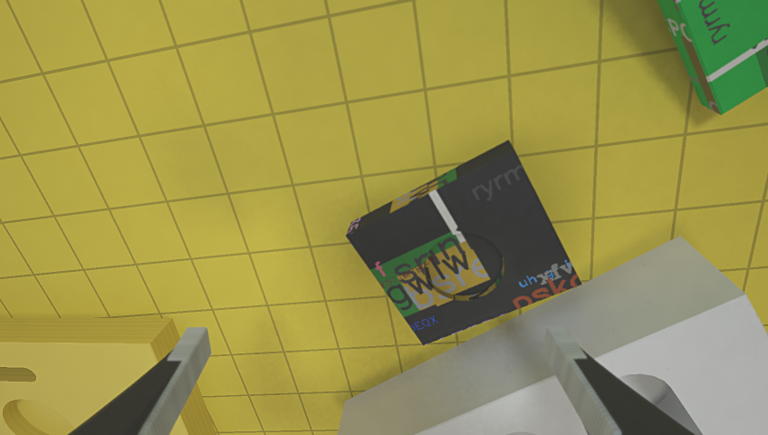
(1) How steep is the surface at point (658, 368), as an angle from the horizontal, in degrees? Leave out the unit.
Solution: 0
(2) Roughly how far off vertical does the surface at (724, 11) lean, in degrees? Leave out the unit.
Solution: 77
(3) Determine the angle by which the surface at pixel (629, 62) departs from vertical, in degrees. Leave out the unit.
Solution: 90
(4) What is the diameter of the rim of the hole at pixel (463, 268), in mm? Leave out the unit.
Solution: 28
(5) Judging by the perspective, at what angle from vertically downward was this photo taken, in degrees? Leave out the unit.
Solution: 26
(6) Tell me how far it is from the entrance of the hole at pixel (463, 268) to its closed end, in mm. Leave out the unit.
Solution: 3
